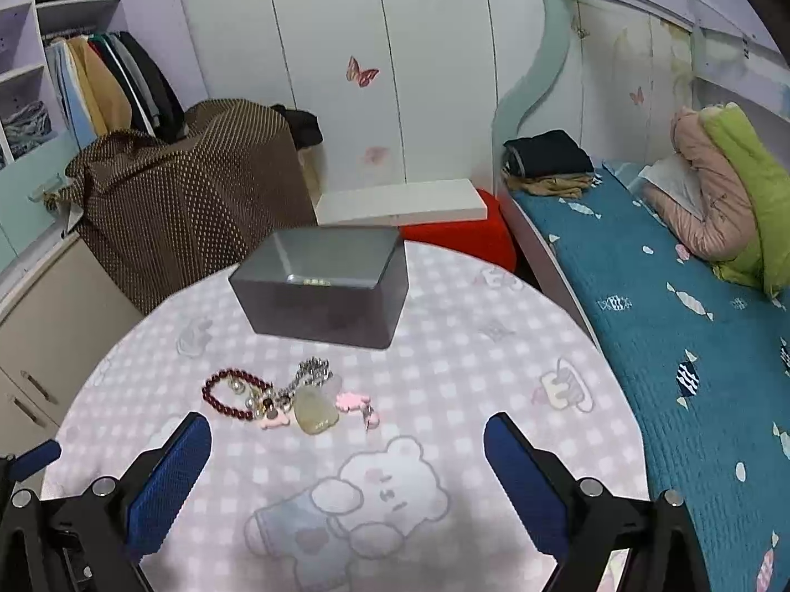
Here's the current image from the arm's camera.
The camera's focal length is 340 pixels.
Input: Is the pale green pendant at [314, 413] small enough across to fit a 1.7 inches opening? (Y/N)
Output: Y
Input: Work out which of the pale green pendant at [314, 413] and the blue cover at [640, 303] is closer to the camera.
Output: The pale green pendant
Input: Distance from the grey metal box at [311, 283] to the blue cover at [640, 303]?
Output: 31.0 inches
